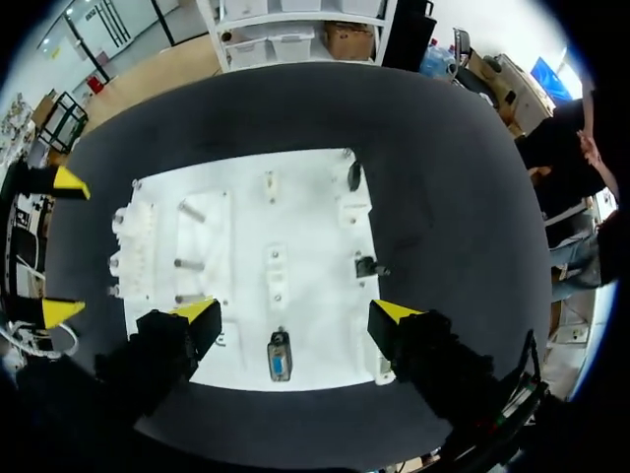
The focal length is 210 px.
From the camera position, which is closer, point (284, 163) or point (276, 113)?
point (284, 163)

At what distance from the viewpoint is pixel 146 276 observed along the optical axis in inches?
7.10

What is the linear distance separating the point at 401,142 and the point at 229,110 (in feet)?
0.784

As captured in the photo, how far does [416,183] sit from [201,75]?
186.6 centimetres

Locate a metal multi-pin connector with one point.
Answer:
[278,356]

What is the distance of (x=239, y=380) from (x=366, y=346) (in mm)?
128

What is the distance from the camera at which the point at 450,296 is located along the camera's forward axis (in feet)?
0.586

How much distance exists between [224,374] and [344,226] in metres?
0.193

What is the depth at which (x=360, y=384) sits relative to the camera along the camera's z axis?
0.158 metres

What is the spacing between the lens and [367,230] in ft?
0.636

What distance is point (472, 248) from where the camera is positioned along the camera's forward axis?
191 millimetres

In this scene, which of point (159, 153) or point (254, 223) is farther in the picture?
point (159, 153)

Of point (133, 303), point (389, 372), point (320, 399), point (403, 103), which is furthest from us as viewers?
point (403, 103)

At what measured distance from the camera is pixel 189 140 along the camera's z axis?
23.8 centimetres

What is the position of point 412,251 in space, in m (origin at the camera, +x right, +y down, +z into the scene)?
(0.113, 0.022, 0.193)

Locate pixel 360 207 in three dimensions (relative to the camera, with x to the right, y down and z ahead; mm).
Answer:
(51, -20, 181)

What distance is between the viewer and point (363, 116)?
0.242m

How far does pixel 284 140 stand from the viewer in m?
0.231
